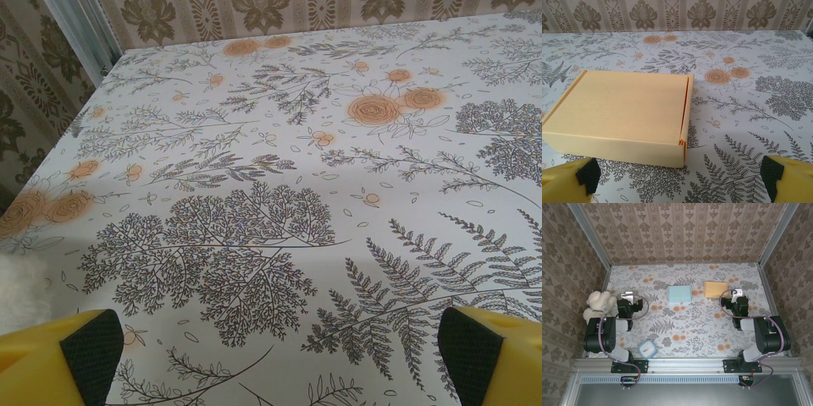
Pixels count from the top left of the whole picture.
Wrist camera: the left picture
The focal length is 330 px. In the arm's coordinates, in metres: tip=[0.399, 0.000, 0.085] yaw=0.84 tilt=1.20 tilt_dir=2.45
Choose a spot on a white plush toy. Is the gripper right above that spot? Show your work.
White plush toy: pixel (15, 292)
Going straight down, the gripper lands at: (297, 387)
Offset right in the image ≈ -0.111 m
Offset up in the image ≈ 0.027 m
Image right, in the arm's axes = (cos(yaw), sin(yaw)) = (cos(0.84), sin(0.84)) = (0.667, 0.745)
Image up, in the arm's axes = (-sin(yaw), cos(yaw)) = (-0.745, 0.667)
Move = offset right · image right + offset up · image up = -0.111 · (0.667, 0.745) + 0.027 · (-0.745, 0.667) = (-0.094, -0.065) m
New position = tip + move = (0.399, 0.000) + (-0.094, -0.065) = (0.305, -0.065) m
Distance to move = √((-0.094)² + (-0.065)²) = 0.114 m
Lined up (within 0.02 m)? 0.114 ≥ 0.02, so no
